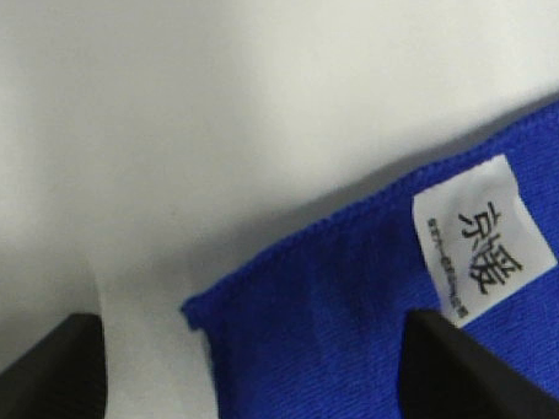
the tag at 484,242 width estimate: 25 millimeters.
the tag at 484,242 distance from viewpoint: 134 millimeters.
